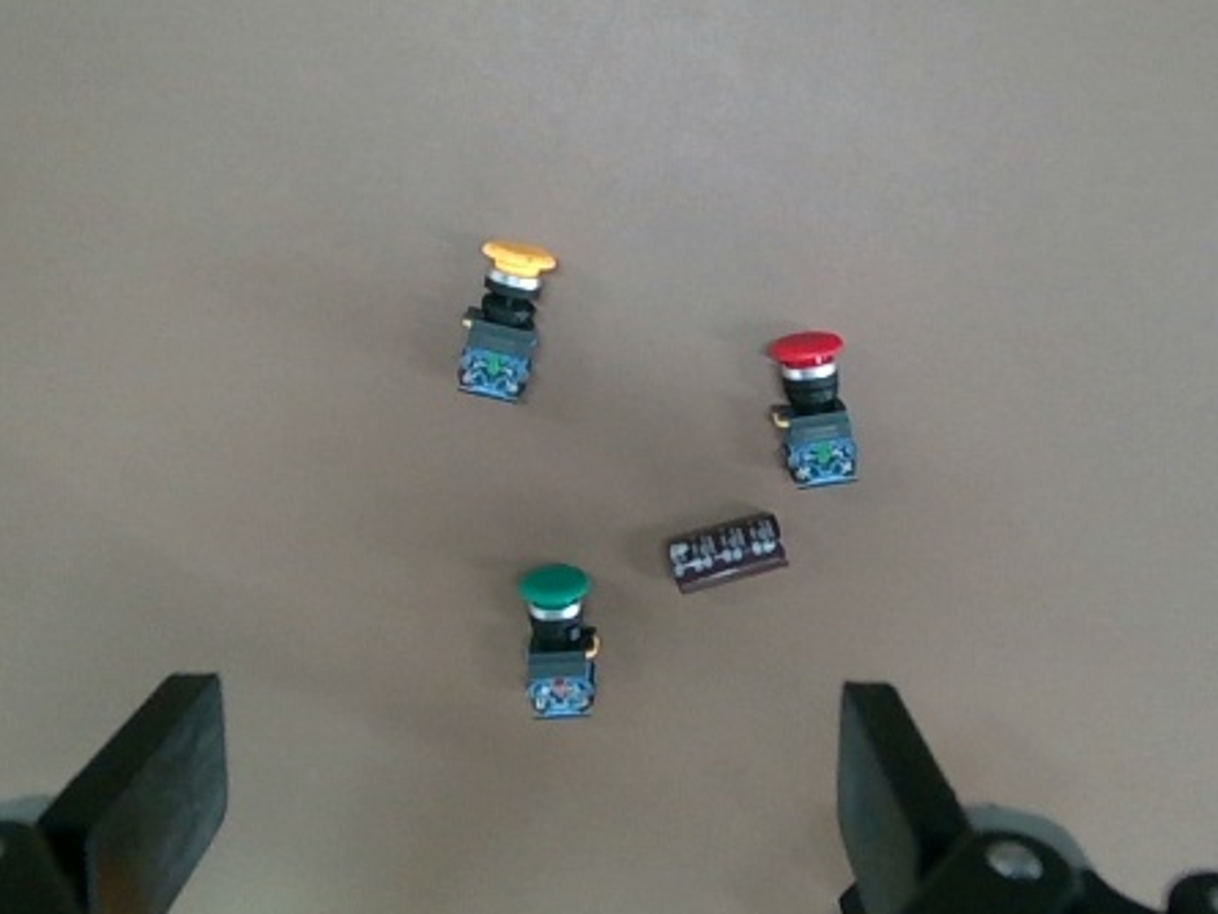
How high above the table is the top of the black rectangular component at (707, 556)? 31 millimetres
